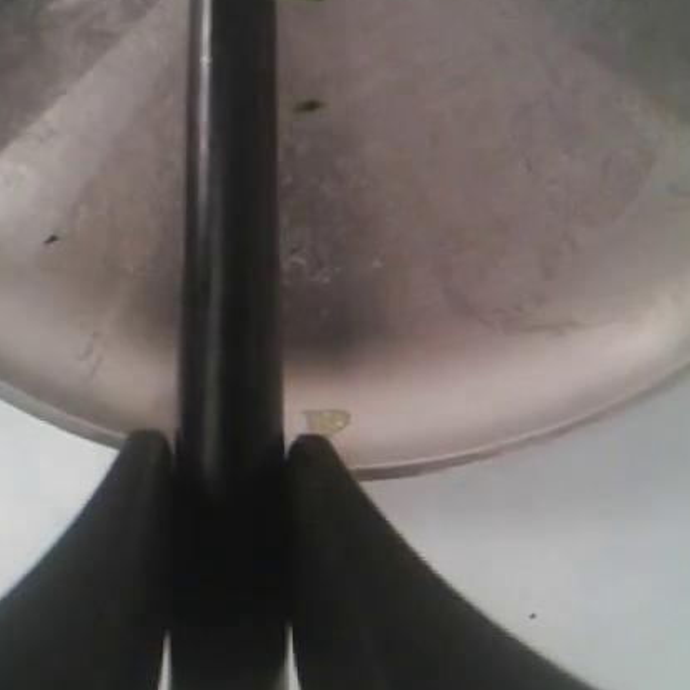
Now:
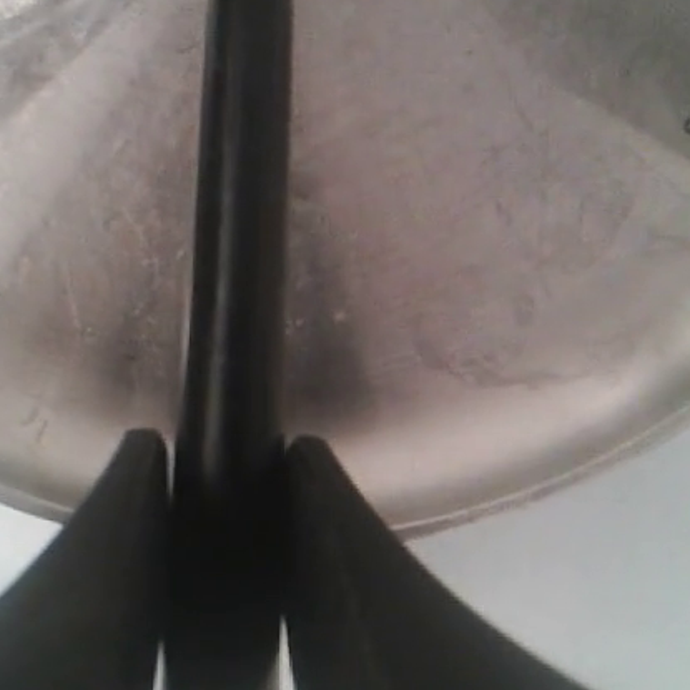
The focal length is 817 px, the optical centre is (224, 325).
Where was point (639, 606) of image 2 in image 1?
[642, 542]
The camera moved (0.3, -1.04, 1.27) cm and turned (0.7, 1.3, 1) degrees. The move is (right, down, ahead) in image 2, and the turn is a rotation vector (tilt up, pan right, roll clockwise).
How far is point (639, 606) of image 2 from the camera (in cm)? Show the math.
Same point in image 1: (642, 542)
Lens distortion: small
With the camera's turn undone = (642, 542) rotated by (-0.7, -1.3, -1) degrees = (624, 543)
Parallax in y = 543 − 606 = -63 px
Pixels from centre = 543 − 325 = 218 px
Depth = (focal length × move down − pixels from centre × move ahead) ÷ parallax = (817 × (-1.04) − 218 × 1.27) ÷ (-63) = (-849.68 − 276.86) ÷ (-63) = -1126.54 ÷ (-63) = 17.9 cm
